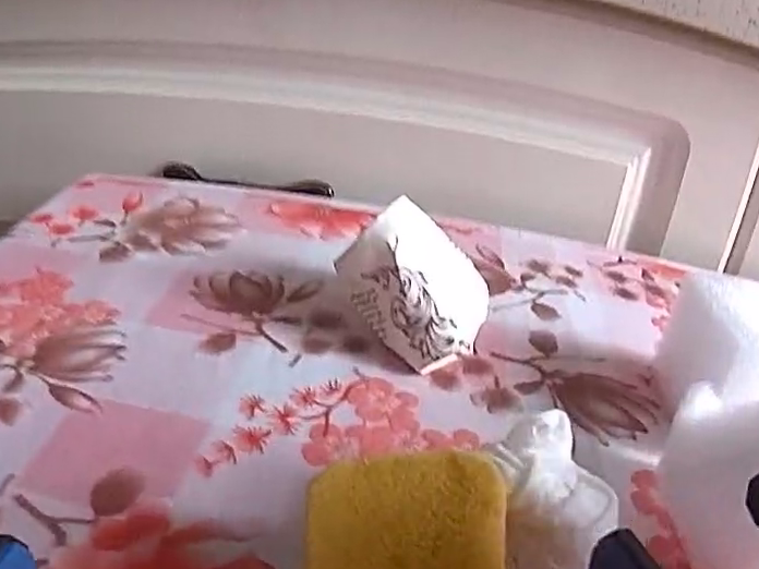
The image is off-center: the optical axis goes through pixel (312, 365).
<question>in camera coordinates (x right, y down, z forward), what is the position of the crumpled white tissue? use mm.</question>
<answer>65, 43, 172</answer>
